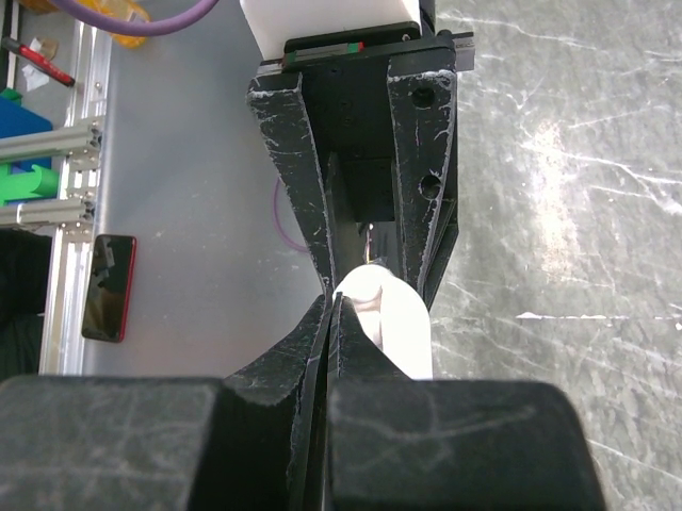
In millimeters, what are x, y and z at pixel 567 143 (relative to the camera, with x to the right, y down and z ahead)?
(246, -124, 468)

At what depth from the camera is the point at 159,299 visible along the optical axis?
0.598 metres

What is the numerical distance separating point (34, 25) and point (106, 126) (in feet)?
6.652

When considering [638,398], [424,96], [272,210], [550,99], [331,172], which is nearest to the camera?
[424,96]

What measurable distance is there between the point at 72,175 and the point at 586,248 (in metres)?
0.760

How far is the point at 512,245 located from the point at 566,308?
0.087 meters

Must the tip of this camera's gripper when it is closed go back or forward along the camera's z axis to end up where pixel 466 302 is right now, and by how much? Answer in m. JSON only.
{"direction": "forward", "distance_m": 0.327}

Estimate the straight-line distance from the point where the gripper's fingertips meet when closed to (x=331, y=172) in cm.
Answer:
5.4

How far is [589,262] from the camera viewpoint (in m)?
0.445

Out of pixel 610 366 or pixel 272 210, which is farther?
pixel 272 210

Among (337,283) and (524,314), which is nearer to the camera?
(337,283)

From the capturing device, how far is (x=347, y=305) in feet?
0.430

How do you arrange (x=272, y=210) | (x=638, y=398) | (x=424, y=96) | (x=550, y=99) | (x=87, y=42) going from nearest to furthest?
1. (x=424, y=96)
2. (x=638, y=398)
3. (x=550, y=99)
4. (x=272, y=210)
5. (x=87, y=42)

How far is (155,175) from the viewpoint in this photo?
0.633 metres

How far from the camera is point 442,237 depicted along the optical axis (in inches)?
7.37

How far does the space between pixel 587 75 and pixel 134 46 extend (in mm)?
672

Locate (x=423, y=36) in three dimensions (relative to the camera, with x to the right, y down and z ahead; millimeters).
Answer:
(26, -75, 144)

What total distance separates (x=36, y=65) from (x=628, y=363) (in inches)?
35.01

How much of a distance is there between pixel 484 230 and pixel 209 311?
1.221ft

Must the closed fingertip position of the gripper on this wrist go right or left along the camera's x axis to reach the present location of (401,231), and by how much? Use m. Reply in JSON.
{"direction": "right", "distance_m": 0.026}

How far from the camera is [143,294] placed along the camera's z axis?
0.608m

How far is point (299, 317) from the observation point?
1.736 ft

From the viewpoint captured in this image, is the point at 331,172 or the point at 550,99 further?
the point at 550,99

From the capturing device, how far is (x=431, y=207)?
0.516 feet

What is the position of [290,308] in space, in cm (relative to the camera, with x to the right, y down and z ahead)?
(-7.4, 7.0, 53.6)

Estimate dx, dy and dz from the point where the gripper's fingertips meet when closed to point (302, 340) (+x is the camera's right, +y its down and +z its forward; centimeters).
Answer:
(-0.6, 0.2, -4.9)

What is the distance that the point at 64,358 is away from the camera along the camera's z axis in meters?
0.634
